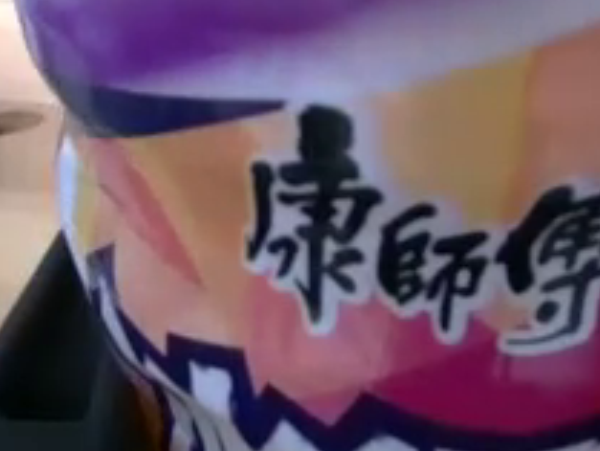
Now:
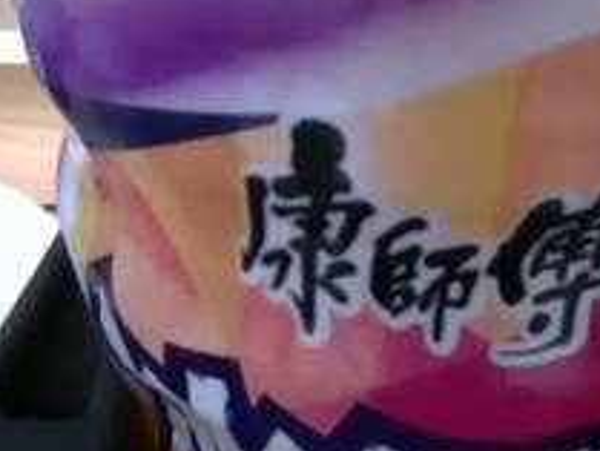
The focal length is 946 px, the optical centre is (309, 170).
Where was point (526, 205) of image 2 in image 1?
moved
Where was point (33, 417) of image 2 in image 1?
on the gripper
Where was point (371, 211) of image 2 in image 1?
moved
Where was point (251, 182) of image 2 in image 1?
moved
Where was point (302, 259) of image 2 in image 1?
moved
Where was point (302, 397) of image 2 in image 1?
moved
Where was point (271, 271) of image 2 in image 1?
moved
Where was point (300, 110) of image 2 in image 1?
moved
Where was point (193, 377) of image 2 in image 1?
on the gripper
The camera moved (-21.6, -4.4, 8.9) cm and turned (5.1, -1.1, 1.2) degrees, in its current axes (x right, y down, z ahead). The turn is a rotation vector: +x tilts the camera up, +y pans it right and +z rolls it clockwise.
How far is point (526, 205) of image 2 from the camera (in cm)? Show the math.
Match in image 1: it moved, so can't triangulate
Estimated depth: about 6.0 cm
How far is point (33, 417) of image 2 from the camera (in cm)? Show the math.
Match in image 1: it moves with the camera, so can't triangulate
Estimated depth: about 8.3 cm
